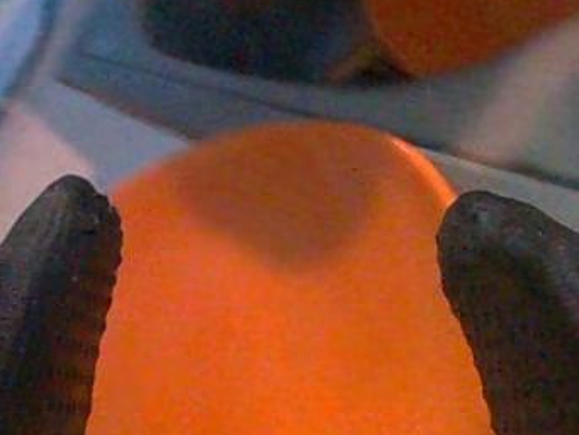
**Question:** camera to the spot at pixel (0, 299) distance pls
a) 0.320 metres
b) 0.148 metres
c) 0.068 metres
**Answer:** c

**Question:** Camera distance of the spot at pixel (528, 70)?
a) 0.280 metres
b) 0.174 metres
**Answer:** b

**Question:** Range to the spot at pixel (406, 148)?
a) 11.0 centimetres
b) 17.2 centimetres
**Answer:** b

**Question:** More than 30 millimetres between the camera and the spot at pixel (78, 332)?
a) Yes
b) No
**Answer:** a

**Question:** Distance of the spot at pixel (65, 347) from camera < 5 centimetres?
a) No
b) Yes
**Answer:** a

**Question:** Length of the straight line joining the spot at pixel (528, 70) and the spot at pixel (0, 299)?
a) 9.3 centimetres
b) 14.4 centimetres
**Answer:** b

